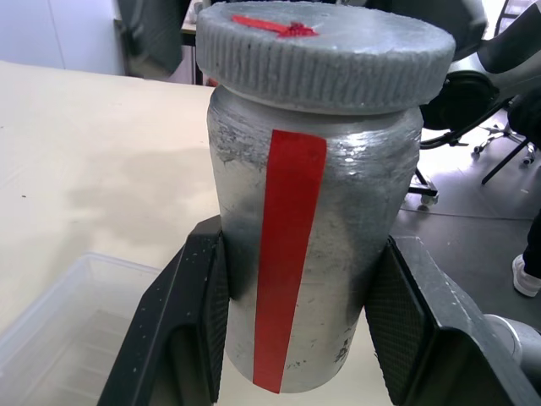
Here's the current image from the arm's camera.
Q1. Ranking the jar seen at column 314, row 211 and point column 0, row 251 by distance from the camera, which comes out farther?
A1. It's point column 0, row 251.

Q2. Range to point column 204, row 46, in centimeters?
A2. I'd estimate 6.1 centimeters.

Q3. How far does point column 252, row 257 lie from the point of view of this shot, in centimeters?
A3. Somewhere near 7.3 centimeters.

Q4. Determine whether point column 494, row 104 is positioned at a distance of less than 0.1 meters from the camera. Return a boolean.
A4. false

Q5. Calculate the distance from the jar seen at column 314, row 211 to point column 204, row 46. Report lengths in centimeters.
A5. 3.6 centimeters

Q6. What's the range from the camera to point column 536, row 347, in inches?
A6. The depth is 13.0 inches.

